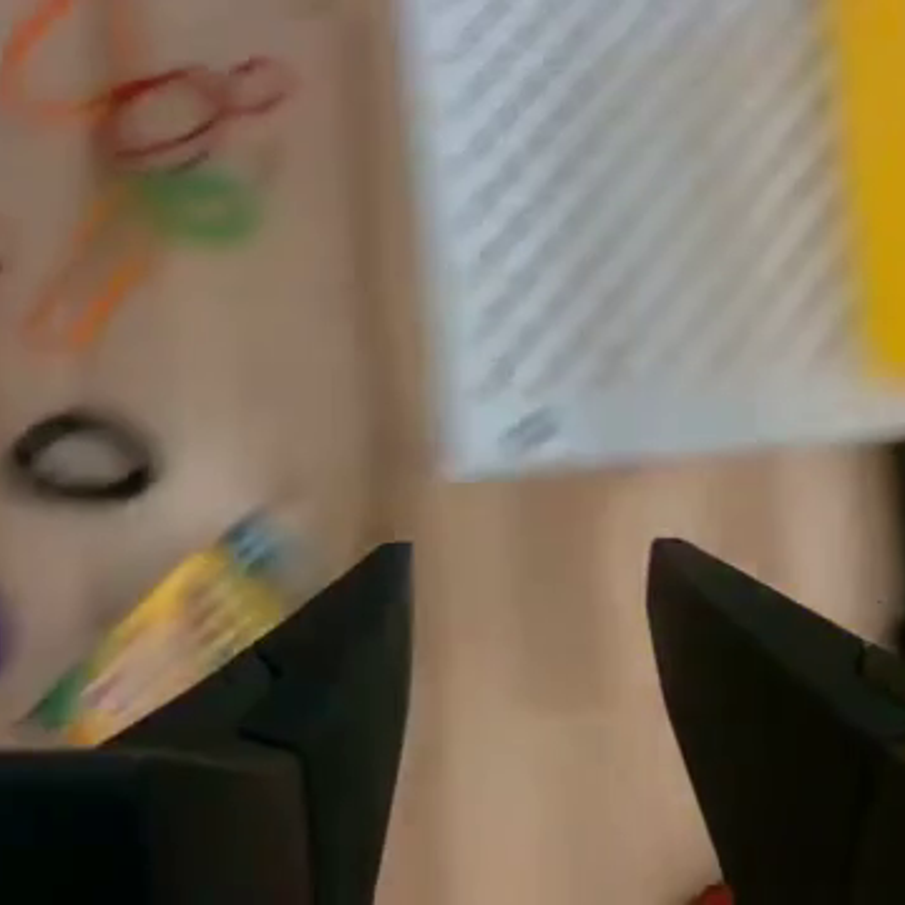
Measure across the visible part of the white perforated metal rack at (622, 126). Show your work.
Physical span: about 12.4 cm
Edges: (423, 239), (841, 199)
Apparent span = sqrt((841 - 423)^2 + (239 - 199)^2) = 420 px
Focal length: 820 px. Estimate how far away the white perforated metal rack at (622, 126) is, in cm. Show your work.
Depth = focal length * physical span / apparent span = 820 * 12.4 / 420 = 24.2 cm
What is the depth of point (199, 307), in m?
0.353
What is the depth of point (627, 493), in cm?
36.7
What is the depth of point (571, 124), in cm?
23.3
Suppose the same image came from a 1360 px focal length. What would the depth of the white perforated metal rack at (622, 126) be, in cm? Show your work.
Depth = focal length * physical span / apparent span = 1360 * 12.4 / 420 = 40.2 cm
